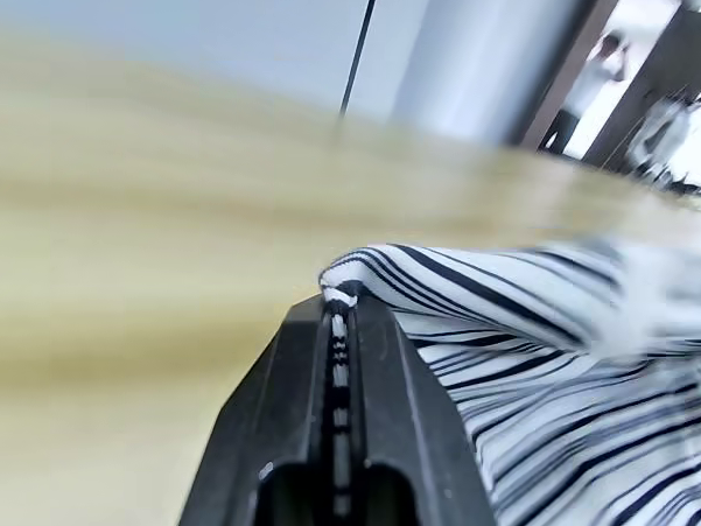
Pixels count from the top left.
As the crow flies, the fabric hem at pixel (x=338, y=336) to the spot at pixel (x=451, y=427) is 3 cm.
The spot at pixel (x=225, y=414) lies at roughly 6 cm from the camera.
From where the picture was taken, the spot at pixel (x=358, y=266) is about 9 cm away.
